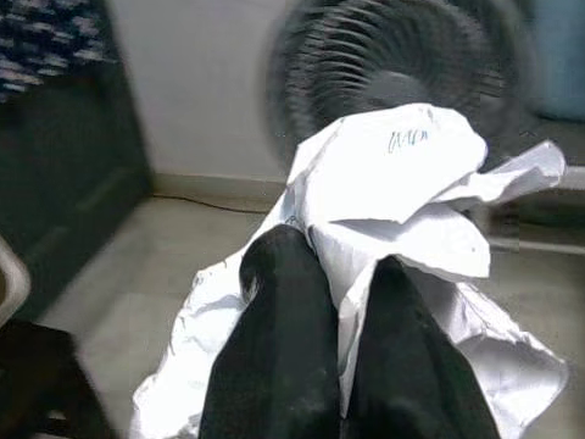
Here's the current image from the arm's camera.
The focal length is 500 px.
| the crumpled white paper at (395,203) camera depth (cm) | 9 |
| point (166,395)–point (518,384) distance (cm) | 7 |
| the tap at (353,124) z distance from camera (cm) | not in the image |
